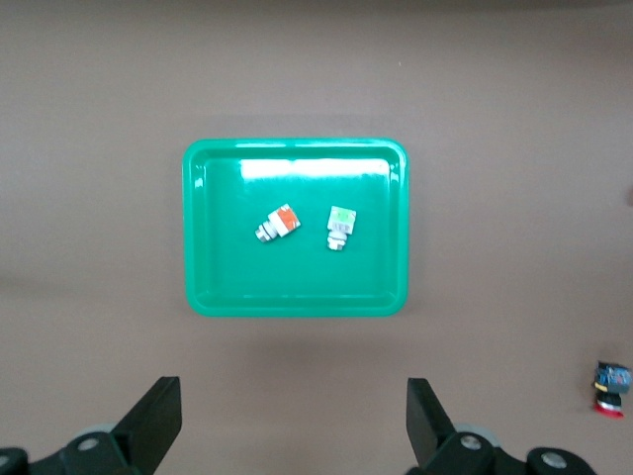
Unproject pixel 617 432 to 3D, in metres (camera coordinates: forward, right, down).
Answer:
(0.607, 0.474, 0.304)

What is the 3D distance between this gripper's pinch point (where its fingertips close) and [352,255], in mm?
436

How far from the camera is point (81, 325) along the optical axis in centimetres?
60.5

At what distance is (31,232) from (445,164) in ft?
2.141

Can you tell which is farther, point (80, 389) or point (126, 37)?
point (80, 389)

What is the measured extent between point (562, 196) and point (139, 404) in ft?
2.101

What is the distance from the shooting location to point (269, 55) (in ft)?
1.884

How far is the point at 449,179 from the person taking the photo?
58.4 centimetres

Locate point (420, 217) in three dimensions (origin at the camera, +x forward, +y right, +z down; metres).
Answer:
(0.588, 0.155, -0.038)

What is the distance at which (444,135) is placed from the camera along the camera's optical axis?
57.9 cm

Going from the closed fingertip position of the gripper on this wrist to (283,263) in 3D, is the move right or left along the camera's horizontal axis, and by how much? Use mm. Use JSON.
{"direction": "left", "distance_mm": 46}

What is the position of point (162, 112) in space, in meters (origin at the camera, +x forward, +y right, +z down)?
(0.582, -0.240, -0.198)

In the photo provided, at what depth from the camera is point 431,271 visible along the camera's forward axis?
593 millimetres

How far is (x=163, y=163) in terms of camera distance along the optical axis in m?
0.587

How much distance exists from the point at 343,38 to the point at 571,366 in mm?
620

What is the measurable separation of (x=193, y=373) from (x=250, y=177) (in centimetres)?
32.3

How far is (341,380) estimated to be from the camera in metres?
0.606

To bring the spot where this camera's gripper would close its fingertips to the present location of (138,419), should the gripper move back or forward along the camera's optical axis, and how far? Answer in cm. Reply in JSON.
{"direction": "back", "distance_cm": 4.7}

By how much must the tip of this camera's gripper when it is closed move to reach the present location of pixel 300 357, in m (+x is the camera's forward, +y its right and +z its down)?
(0.440, -0.020, 0.120)

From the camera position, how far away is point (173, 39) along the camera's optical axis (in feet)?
1.883

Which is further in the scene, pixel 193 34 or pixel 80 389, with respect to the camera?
pixel 80 389

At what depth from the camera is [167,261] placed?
59.7 cm

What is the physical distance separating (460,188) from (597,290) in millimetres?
269

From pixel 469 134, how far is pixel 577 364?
15.77 inches
